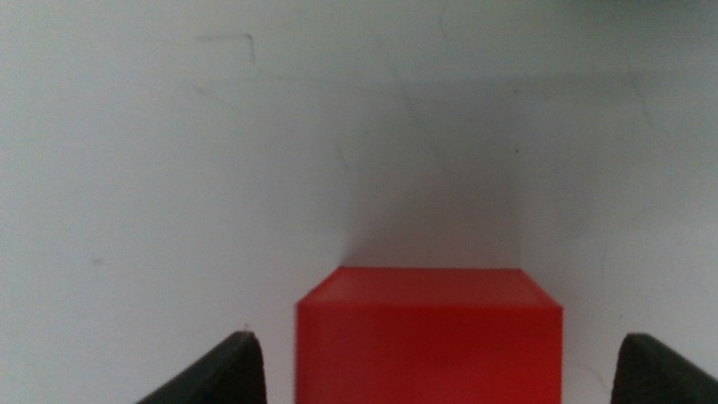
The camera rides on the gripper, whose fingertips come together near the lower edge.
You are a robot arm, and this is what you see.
sideways + vertical offset from gripper axis to the red cube seen at (428, 374)
Answer in cm. A rough figure will do. Tell me briefly.
Just 0 centimetres left and 1 centimetre up.

If I'm looking through this camera, how far away is the red cube seen at (428, 374)? Answer in cm. A rough figure will do. Answer in a sentence.
I'd estimate 11 centimetres.

